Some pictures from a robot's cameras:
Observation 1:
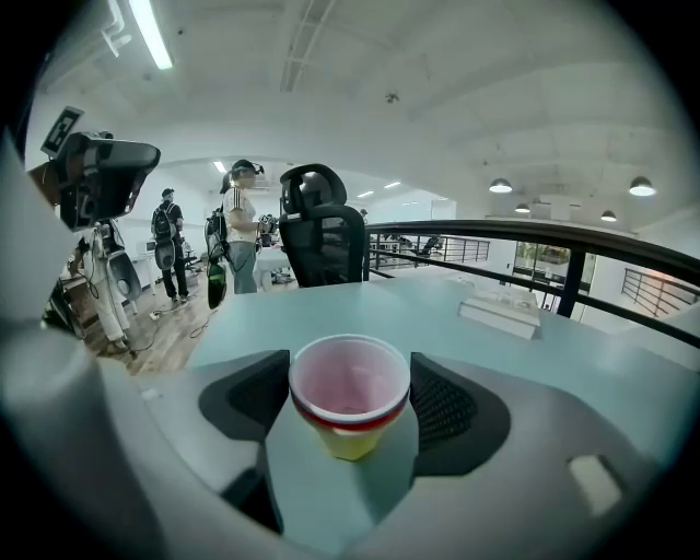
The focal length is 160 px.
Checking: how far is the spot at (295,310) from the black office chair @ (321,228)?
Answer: 1.1 ft
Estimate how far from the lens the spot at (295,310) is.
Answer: 1.2 ft
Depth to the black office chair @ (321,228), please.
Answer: 1.9 ft
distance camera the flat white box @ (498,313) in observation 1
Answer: 0.9 ft
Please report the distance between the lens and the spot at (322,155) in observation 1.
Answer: 8.7 ft
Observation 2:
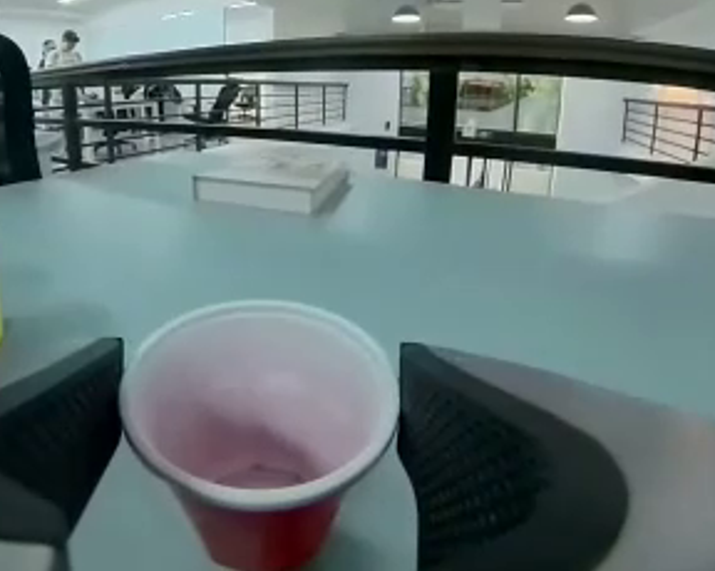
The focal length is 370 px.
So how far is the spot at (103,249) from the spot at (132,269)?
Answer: 0.2 ft
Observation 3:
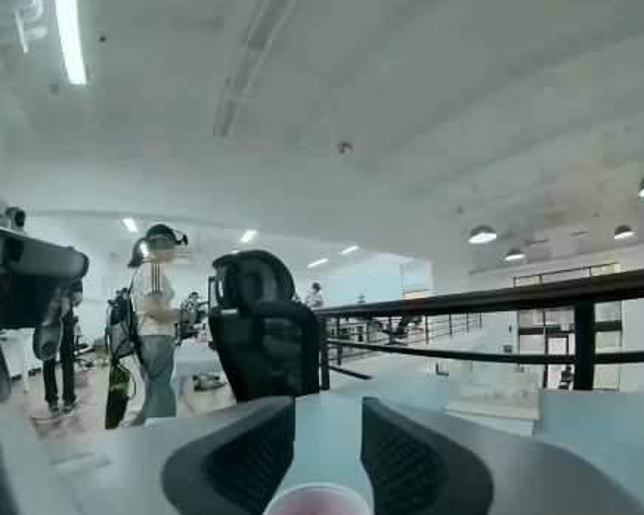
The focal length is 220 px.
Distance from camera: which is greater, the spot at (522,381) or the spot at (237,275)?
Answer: The spot at (237,275)
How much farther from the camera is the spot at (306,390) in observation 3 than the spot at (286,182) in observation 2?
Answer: 0.3 ft
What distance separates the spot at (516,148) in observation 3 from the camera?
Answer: 10.3 ft
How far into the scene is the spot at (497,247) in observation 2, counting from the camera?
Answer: 1.3 ft
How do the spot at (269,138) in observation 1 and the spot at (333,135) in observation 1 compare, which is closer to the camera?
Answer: The spot at (269,138) in observation 1
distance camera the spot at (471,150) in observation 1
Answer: 10.5 ft
